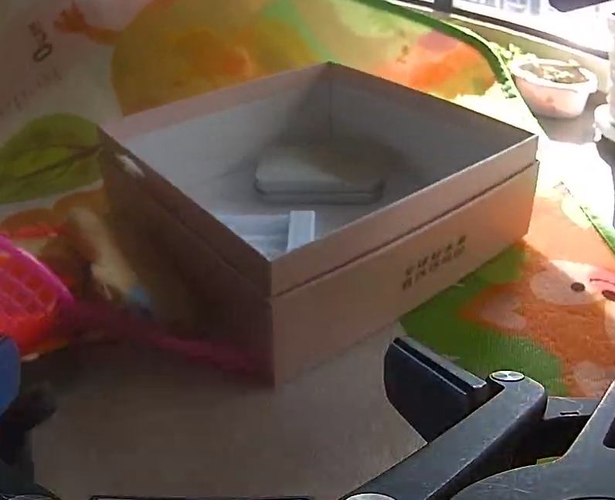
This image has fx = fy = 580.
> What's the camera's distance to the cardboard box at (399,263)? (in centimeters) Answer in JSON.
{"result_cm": 26.8}
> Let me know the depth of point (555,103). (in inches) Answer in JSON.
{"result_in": 77.5}
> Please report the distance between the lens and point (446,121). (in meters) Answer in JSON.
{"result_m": 0.371}
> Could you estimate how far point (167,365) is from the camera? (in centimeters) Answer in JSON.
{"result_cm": 26.5}
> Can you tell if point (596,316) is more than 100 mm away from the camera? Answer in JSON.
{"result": true}
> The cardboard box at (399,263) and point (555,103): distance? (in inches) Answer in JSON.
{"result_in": 78.4}
